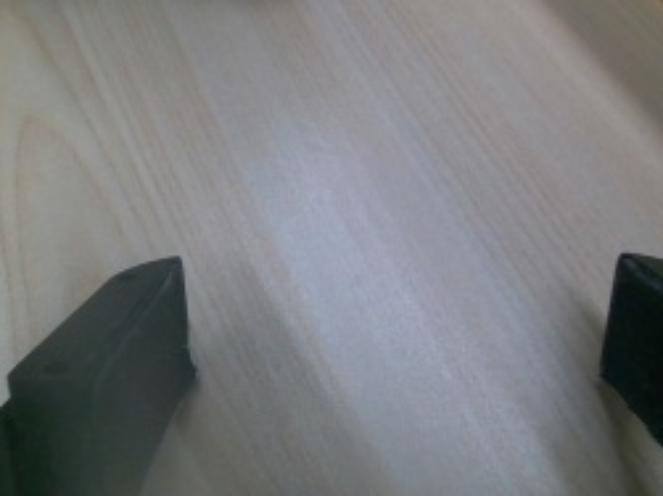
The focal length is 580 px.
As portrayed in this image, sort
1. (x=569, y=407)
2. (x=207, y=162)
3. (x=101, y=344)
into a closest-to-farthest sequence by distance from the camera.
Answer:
1. (x=101, y=344)
2. (x=569, y=407)
3. (x=207, y=162)

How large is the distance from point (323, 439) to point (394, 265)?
0.035 meters

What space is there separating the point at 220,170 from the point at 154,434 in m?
0.062

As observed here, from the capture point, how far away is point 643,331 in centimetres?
7.8

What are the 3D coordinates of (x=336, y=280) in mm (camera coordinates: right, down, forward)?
(1, 6, 111)

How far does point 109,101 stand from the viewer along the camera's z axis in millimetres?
132

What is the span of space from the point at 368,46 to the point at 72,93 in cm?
7.0

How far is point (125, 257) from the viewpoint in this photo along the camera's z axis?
0.376 ft

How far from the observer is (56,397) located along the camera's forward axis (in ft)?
0.200

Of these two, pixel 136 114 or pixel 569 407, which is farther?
pixel 136 114

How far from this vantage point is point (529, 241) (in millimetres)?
113

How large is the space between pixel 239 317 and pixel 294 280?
13 mm

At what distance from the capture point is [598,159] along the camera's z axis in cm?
12.1

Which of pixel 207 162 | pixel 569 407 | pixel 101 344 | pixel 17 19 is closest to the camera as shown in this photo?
pixel 101 344

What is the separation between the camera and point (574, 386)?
0.100 m

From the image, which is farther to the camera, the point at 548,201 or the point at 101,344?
the point at 548,201

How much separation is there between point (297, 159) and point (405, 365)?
5.0 cm

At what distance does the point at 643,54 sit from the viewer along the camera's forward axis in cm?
13.3

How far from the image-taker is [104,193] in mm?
121

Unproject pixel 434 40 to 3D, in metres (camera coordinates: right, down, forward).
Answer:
(0.025, -0.050, 0.138)

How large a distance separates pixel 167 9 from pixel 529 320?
11.4cm

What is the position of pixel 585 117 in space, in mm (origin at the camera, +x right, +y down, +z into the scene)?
(56, -29, 125)

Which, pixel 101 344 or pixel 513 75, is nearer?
pixel 101 344
